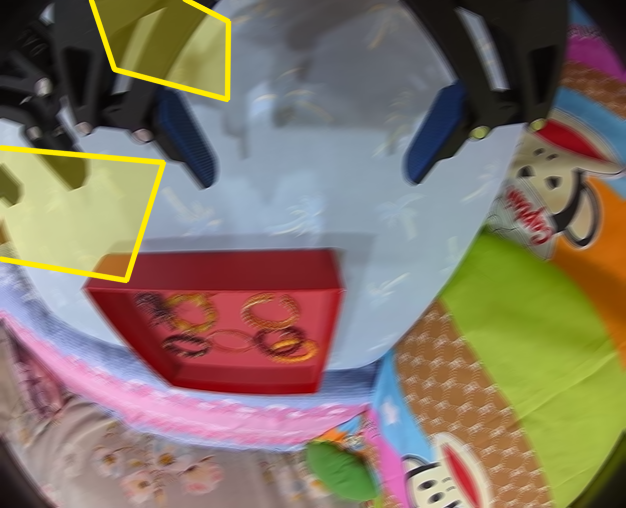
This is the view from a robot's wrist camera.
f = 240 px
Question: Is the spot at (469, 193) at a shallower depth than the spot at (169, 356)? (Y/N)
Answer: Y

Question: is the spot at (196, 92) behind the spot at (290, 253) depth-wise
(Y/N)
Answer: N

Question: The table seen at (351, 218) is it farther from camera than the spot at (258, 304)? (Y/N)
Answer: N

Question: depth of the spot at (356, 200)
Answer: Depth: 184 mm.

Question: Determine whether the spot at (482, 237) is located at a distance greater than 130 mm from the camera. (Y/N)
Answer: Y

